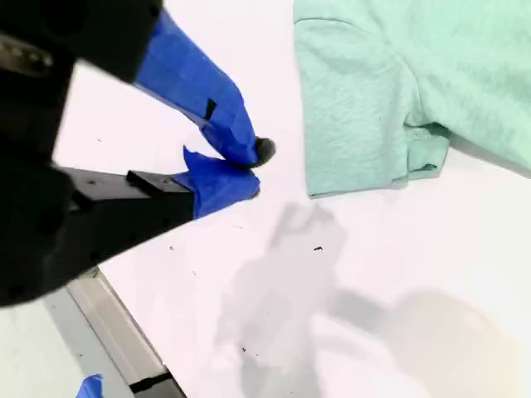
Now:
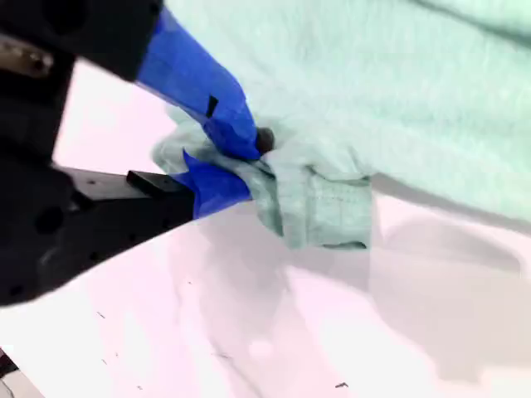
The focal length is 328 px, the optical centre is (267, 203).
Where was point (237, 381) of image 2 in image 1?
[237, 253]
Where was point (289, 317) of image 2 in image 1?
[285, 208]
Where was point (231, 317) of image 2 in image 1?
[245, 207]
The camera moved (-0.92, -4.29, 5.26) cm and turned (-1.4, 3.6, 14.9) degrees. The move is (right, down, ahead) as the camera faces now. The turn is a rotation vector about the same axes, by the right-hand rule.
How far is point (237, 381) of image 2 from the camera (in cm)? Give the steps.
Same point in image 1: (237, 253)
Lens distortion: small
With the camera's turn undone = (237, 253) rotated by (1.4, -3.6, -14.9) degrees = (229, 254)
Shift in y = 254 - 381 = -127 px
Pixels from centre = 254 - 203 = 51 px
Depth = (focal length · move down - pixels from centre · move ahead) / shift = (328 · (-4.29) - 51 · 5.26) / (-127) = (-1407.12 - 268.26) / (-127) = -1675.38 / (-127) = 13.2 cm
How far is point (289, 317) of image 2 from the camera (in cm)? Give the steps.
Same point in image 1: (285, 208)
Lens distortion: small
With the camera's turn undone = (285, 208) rotated by (1.4, -3.6, -14.9) degrees = (264, 198)
Shift in y = 198 - 317 = -119 px
Pixels from centre = 198 - 203 = -5 px
Depth = (focal length · move down - pixels from centre · move ahead) / shift = (328 · (-4.29) - (-5) · 5.26) / (-119) = (-1407.12 - (-26.3)) / (-119) = -1380.82 / (-119) = 11.6 cm
